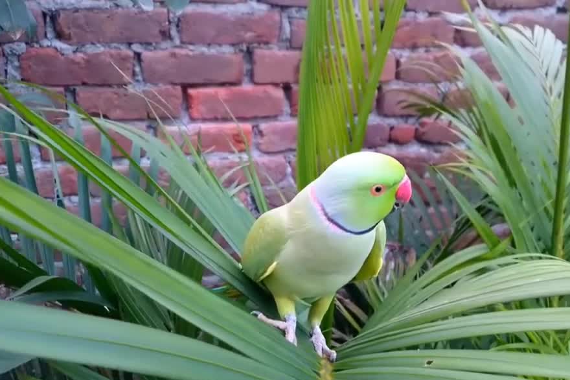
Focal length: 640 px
Input: Can you tell how far the red brick at (76, 67) is from the camera? Use cm. Leave out the unit.
Output: 130
Input: Give me the longest visible dimension of the red brick at (76, 67). Use cm. Leave out the unit.
Output: 22
